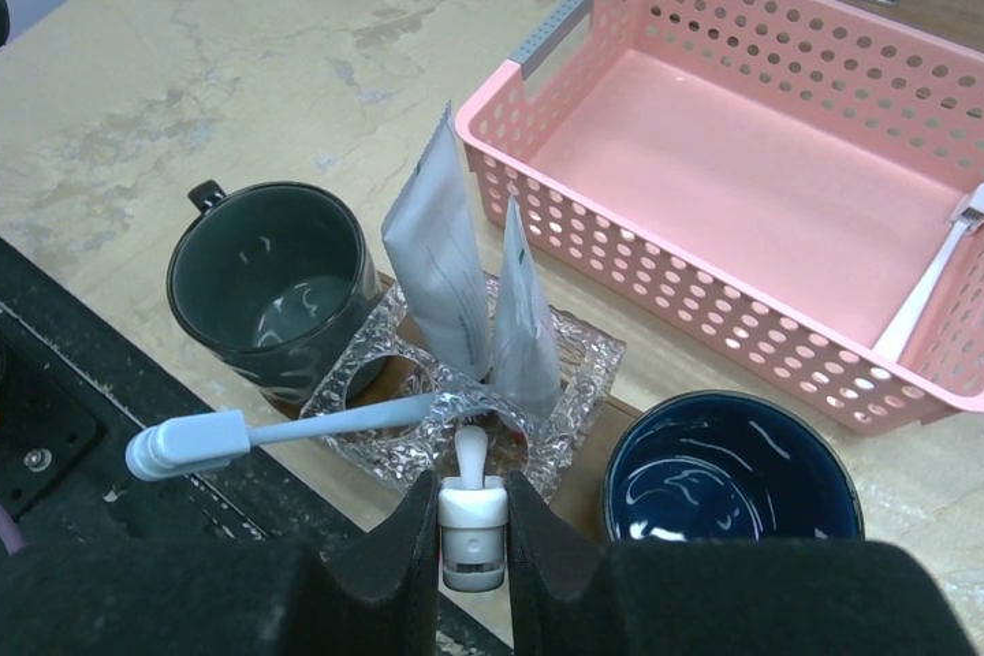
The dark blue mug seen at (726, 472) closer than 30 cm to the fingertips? yes
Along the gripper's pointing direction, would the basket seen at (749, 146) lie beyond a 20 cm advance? yes
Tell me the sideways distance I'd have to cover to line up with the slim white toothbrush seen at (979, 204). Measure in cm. right 30.6 cm
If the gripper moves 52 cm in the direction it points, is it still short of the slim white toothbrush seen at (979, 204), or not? no
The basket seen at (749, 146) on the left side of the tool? no
